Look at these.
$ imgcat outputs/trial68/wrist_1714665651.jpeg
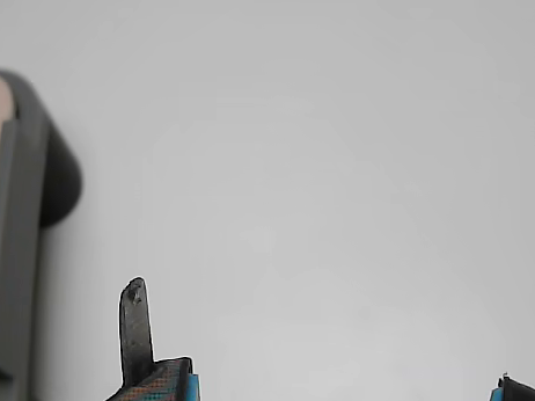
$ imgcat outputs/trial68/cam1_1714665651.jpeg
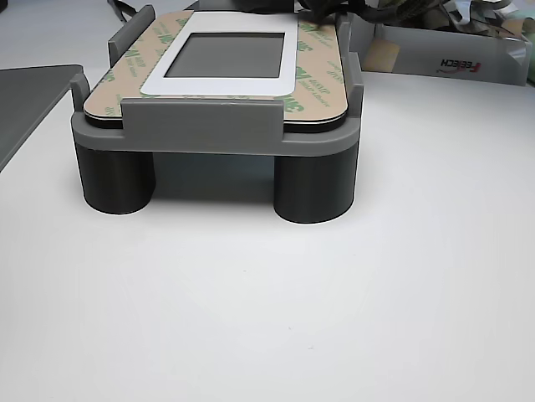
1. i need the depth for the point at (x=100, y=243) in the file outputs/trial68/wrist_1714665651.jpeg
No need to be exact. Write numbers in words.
Thirteen inches
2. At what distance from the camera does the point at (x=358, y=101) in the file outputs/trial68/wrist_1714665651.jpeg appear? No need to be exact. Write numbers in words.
Fourteen inches
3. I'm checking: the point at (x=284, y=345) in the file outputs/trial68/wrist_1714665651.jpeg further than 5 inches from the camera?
Yep
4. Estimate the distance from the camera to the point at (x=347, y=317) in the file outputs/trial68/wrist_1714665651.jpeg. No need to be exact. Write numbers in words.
Twelve inches
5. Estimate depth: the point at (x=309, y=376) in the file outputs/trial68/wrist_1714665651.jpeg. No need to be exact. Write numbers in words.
Eleven inches
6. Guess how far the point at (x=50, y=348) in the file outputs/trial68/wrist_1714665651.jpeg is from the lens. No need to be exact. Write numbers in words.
Twelve inches
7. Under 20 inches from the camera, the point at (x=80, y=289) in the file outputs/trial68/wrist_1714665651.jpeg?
Yep
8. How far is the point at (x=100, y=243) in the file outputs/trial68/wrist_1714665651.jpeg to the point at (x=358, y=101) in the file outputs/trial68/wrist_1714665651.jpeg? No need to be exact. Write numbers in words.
Five inches
